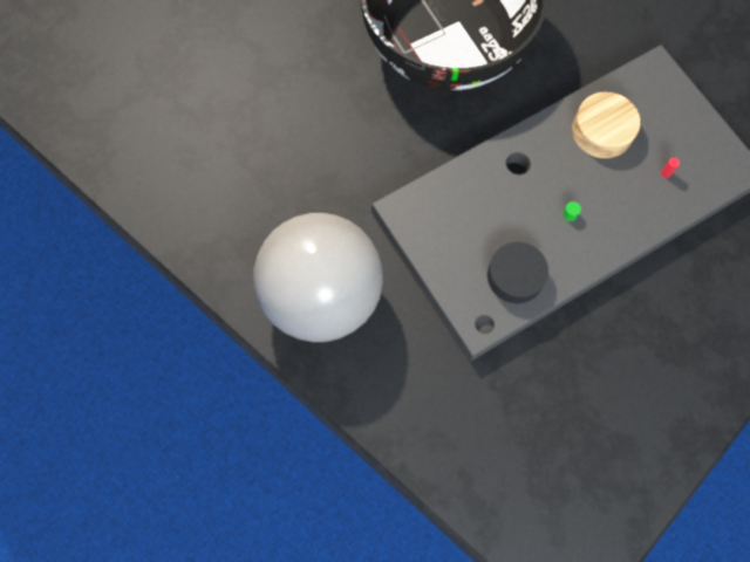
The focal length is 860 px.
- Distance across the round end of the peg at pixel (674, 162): 0.6 cm
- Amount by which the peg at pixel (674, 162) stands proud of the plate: 1.3 cm
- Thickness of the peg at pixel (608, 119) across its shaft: 3.5 cm
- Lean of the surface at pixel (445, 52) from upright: 90°
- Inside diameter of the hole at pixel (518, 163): 1.4 cm
